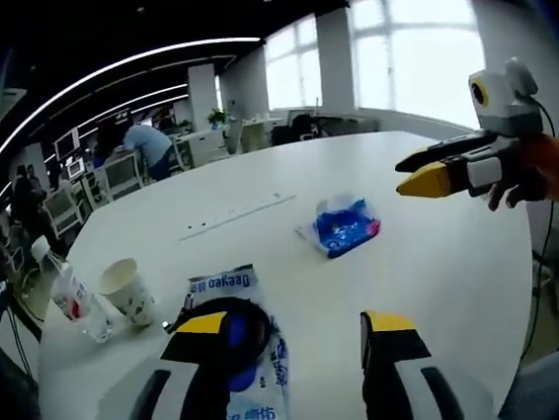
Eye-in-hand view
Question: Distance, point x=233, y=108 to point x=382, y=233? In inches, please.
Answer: 247.5 inches.

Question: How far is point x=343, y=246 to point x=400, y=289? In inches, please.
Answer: 4.5 inches.

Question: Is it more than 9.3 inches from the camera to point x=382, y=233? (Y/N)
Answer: Y.

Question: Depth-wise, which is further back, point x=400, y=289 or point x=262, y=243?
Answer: Point x=262, y=243.

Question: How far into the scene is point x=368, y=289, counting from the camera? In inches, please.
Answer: 9.8 inches.

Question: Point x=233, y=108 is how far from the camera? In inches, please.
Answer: 220.5 inches.

